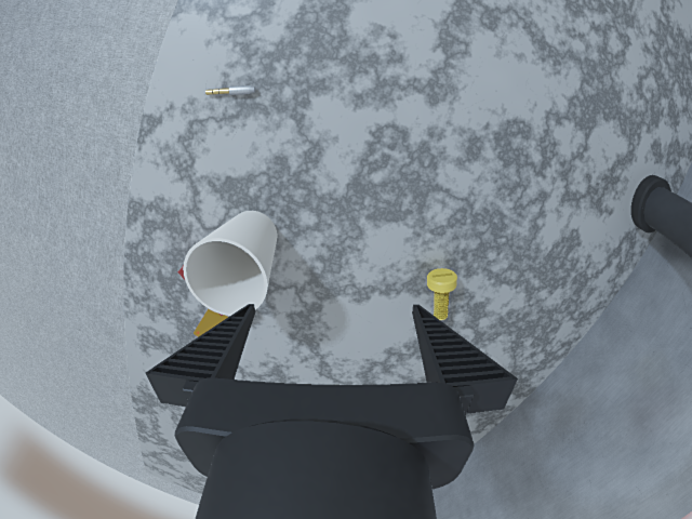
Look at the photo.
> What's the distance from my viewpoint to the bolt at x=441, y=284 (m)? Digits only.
0.382
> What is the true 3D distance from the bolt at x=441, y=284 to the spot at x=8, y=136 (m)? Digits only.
2.244
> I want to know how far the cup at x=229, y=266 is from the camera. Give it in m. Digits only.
0.372
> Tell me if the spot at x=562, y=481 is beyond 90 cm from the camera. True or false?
false
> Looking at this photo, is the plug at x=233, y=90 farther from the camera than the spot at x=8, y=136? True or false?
false
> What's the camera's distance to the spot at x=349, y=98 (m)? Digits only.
0.319
